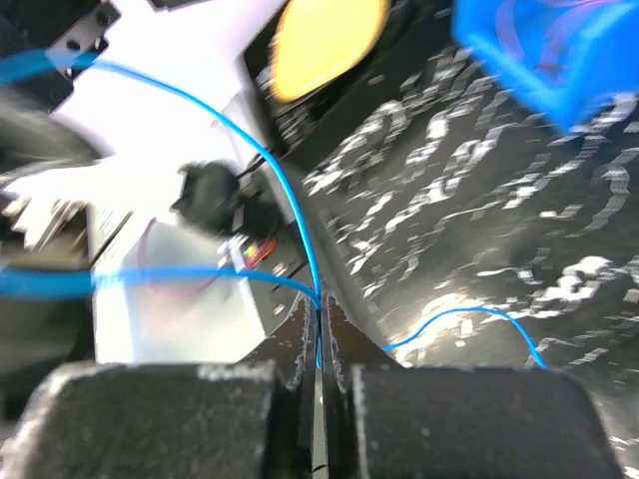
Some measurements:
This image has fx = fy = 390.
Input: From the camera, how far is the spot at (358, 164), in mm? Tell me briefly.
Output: The spot at (358, 164) appears at a camera distance of 502 millimeters.
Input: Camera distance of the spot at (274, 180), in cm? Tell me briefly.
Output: From where the picture was taken, the spot at (274, 180) is about 59.6 centimeters away.
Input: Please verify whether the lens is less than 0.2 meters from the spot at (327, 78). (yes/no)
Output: no
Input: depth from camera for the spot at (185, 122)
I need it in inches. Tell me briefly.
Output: The distance from the camera to the spot at (185, 122) is 29.5 inches.
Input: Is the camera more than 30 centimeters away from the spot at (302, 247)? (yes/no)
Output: yes
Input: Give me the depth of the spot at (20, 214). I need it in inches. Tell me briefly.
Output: The spot at (20, 214) lies at roughly 48.5 inches from the camera.
